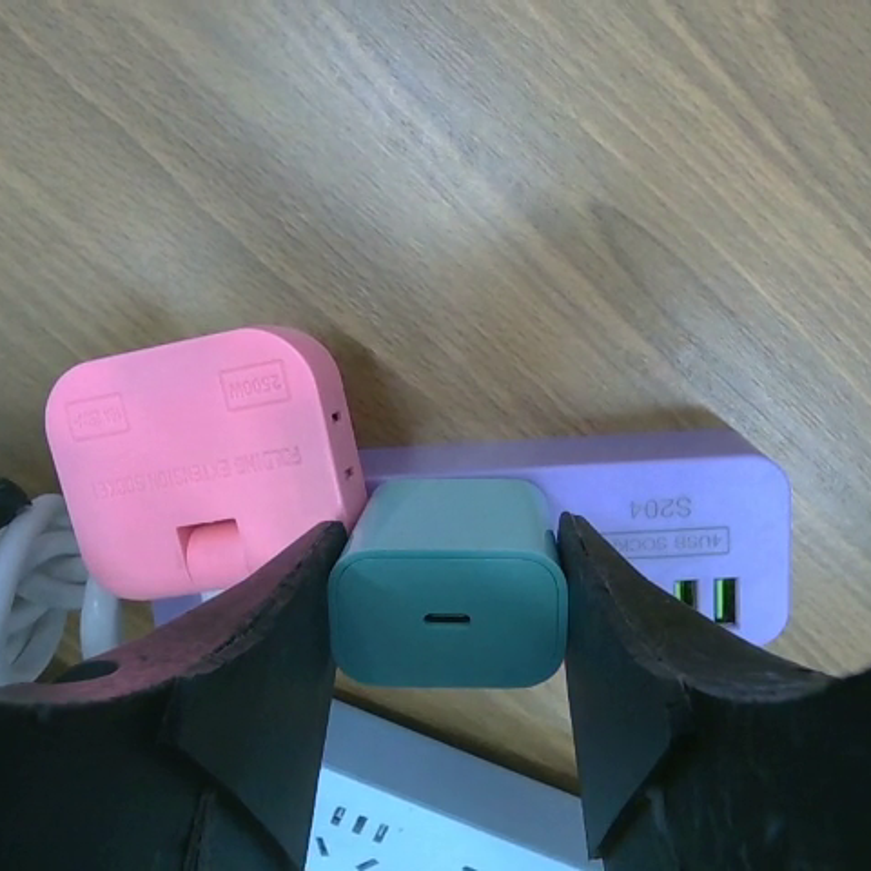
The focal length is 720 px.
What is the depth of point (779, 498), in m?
0.16
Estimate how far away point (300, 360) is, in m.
0.15
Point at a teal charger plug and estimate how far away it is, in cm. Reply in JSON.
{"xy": [447, 585], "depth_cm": 12.3}
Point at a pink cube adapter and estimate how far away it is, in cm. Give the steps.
Pixel: (202, 449)
Edges: (66, 495), (351, 428)
Apparent span = √((351 − 66)² + (495 − 428)²) = 293 px
Real span ≈ 6.5 cm
Depth = focal length × real span / apparent span = 720 × 6.5 / 293 = 16.0 cm
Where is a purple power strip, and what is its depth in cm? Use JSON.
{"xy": [694, 503], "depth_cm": 16.3}
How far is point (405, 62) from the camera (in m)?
0.17
